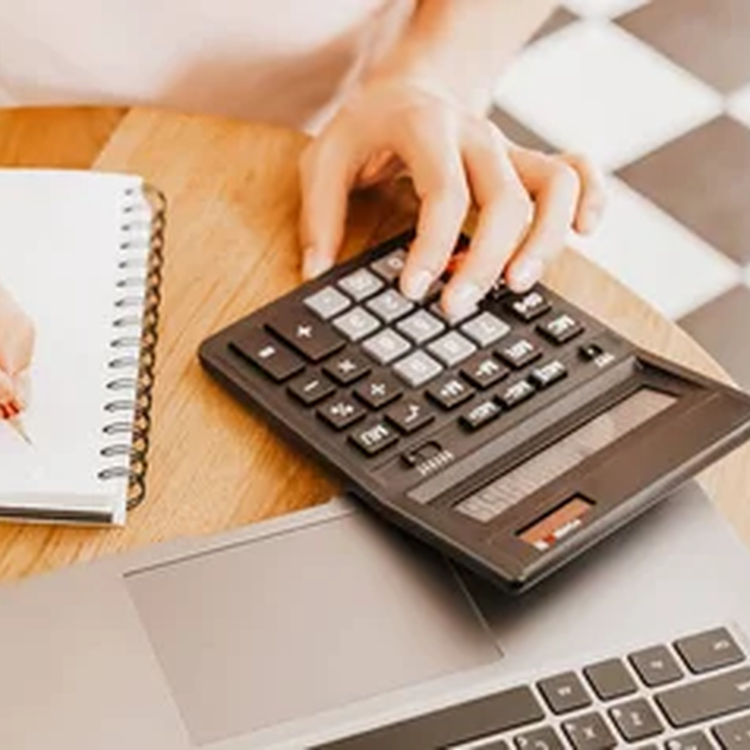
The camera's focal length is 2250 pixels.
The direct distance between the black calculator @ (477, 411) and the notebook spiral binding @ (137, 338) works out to 146 millimetres.
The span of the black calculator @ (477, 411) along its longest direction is 201 millimetres.
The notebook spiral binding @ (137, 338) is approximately 17 millimetres in width.
